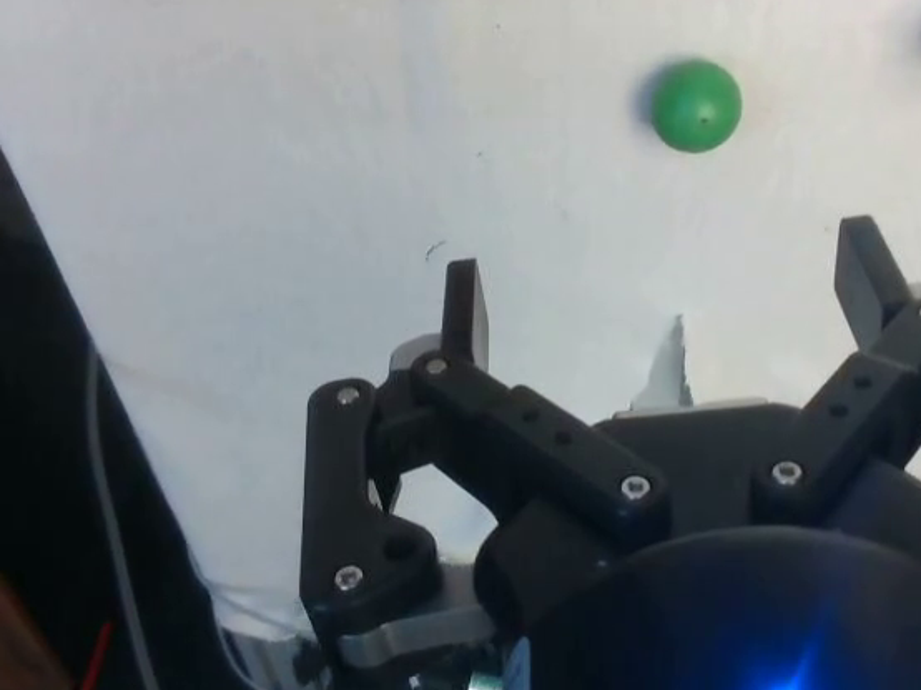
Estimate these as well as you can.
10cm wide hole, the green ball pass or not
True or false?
True.
